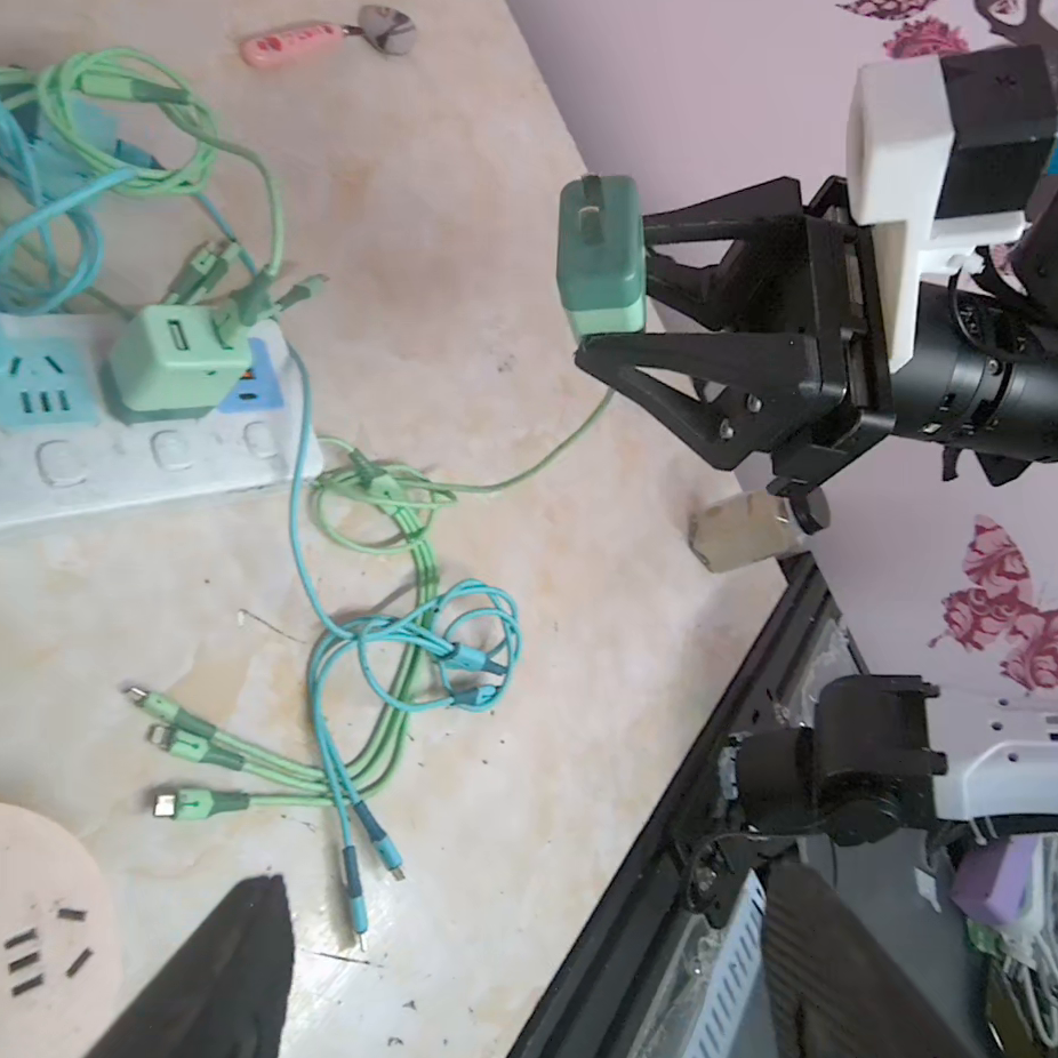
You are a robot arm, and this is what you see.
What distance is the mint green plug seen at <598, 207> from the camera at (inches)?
10.0 inches.
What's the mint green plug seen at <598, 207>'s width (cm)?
2.8 centimetres.
